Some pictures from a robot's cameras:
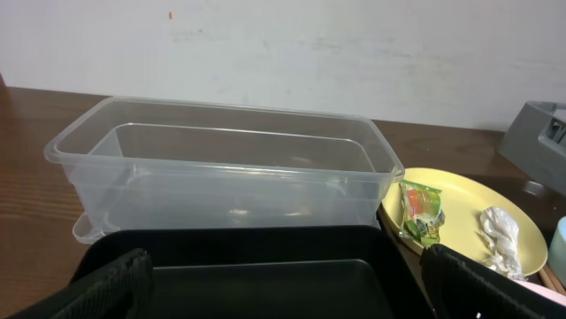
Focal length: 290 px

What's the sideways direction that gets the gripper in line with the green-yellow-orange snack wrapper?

right

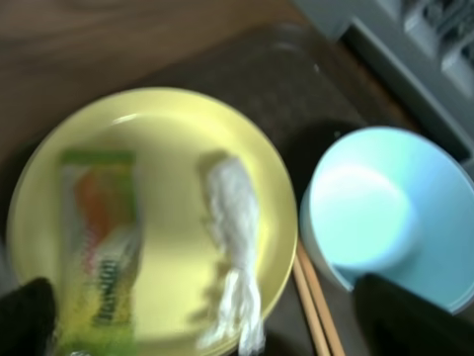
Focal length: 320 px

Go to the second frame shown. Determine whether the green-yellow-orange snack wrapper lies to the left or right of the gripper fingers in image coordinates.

left

